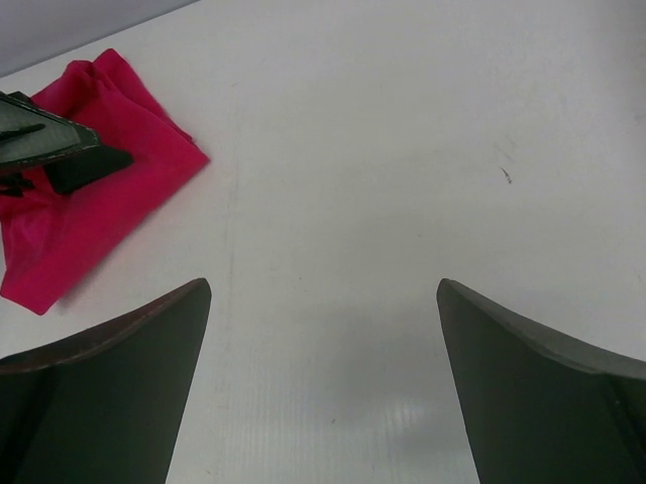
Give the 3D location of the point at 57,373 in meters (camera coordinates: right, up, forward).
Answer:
(-0.046, -0.022, 0.068)

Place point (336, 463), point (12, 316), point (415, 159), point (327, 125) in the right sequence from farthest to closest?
point (12, 316)
point (327, 125)
point (415, 159)
point (336, 463)

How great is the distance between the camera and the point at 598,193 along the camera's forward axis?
0.822 ft

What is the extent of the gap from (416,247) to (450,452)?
0.426ft

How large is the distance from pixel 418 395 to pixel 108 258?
0.995 ft

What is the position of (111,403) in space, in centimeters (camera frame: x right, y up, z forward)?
(-4.6, -3.4, 8.4)

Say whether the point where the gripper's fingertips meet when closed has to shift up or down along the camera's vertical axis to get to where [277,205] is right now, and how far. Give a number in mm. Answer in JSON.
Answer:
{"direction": "up", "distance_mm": 53}

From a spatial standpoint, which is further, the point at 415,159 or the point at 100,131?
the point at 100,131

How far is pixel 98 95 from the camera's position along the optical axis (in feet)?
1.378

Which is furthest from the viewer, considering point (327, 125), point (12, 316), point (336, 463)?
point (12, 316)

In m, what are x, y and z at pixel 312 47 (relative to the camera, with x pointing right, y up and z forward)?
(-0.011, 0.191, 0.375)

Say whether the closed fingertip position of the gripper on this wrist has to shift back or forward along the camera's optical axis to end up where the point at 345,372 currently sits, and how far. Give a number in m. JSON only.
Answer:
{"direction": "forward", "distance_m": 0.115}

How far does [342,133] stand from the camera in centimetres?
33.0

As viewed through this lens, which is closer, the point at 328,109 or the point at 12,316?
the point at 328,109

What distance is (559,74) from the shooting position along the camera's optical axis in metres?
0.286

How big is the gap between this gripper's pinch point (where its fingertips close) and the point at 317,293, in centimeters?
14.1

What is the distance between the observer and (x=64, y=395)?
6.9 cm

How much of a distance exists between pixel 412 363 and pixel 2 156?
0.317 meters

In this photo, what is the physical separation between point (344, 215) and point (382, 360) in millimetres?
111

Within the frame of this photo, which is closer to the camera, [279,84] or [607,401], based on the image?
[607,401]

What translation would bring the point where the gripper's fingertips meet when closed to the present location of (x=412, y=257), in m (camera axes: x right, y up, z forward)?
(0.063, 0.010, 0.126)

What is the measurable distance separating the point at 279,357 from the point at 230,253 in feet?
0.318

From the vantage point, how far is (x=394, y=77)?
1.092 ft

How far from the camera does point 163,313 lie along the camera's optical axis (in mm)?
110

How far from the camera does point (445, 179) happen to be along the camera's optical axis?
0.287m

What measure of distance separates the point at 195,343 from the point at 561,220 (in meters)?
0.235

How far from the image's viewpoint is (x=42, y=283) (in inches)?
13.45
